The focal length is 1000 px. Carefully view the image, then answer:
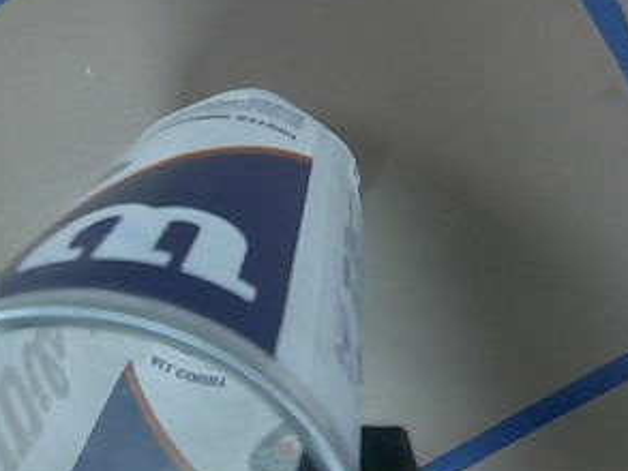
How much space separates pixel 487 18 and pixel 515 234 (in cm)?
7.7

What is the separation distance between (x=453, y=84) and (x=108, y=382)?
0.173 meters

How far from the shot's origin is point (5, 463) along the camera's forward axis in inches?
7.87

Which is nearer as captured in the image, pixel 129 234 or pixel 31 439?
pixel 129 234

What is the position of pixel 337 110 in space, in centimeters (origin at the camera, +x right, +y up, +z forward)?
(0.8, 4.4, 34.8)

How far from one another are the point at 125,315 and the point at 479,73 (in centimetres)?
22.2

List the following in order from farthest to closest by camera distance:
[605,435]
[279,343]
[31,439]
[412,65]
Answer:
1. [605,435]
2. [412,65]
3. [31,439]
4. [279,343]

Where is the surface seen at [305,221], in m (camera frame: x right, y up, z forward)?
(-0.002, 0.003, 0.210)

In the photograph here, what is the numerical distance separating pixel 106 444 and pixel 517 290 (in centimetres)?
19.2

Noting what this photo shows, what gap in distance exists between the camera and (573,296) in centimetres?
36.5

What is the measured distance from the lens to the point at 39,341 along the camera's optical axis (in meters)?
0.219

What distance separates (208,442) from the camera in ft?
0.735

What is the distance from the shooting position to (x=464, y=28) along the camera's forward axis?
0.338 metres

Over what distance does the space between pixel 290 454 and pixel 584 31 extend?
0.188 meters

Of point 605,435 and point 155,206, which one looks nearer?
point 155,206

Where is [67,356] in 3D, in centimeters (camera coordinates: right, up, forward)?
(-5.6, -2.7, 22.5)

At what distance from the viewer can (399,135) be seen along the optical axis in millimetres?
350

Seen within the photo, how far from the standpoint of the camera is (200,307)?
0.509ft

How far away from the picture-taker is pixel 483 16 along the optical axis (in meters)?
0.336

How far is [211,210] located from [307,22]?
157 mm

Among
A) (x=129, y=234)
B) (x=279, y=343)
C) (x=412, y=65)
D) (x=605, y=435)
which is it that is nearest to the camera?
(x=279, y=343)

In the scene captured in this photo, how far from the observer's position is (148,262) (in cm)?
16.7
